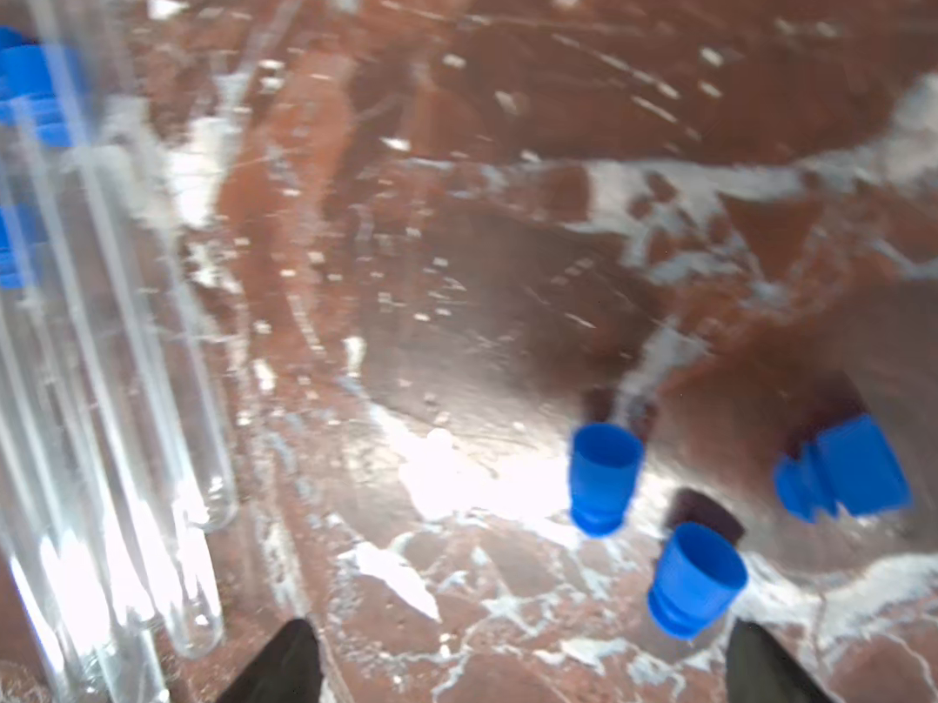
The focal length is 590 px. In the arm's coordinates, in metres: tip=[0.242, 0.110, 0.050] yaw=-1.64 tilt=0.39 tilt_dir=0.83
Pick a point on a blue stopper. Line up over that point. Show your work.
Blue stopper: at (702, 570)
Spot straight below the gripper: (568, 527)
Gap right in the picture ~ 0.028 m
Gap up in the picture ~ -0.003 m
Picture right, in the arm's axes = (cos(yaw), sin(yaw)) = (cos(-1.64), sin(-1.64)) = (-0.069, -0.998)
Picture up, in the arm's axes = (-sin(yaw), cos(yaw)) = (0.998, -0.069)
Move = gap right * picture right + gap up * picture up = 0.028 * (-0.069, -0.998) + (-0.003) * (0.998, -0.069) = (-0.005, -0.028) m
New position = tip + move = (0.242, 0.110) + (-0.005, -0.028) = (0.237, 0.082) m
Length of the move = sqrt((-0.005)**2 + (-0.028)**2) = 0.028 m
Lined up to begin with (within 0.02 m)? 0.028 >= 0.02, so no
